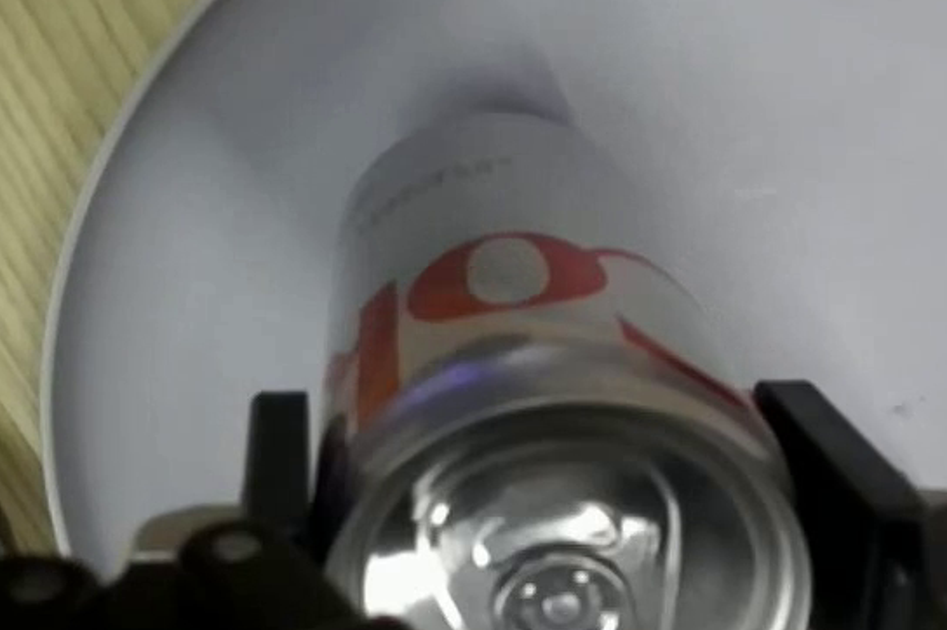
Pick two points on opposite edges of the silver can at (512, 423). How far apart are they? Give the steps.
True size ≈ 5.0 cm
Edge pixels: (327, 420), (764, 429)
Apparent size = √((764 − 327)² + (429 − 420)²) = 437 px
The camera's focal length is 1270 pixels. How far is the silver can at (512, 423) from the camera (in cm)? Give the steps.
Depth = focal length × true size ÷ apparent size = 1270 × 5.0 ÷ 437 = 14.5 cm
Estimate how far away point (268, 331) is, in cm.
26.3
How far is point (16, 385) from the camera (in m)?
0.277
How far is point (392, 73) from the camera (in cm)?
24.5
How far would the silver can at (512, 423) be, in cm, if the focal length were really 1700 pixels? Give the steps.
Depth = focal length × true size ÷ apparent size = 1700 × 5.0 ÷ 437 = 19.5 cm
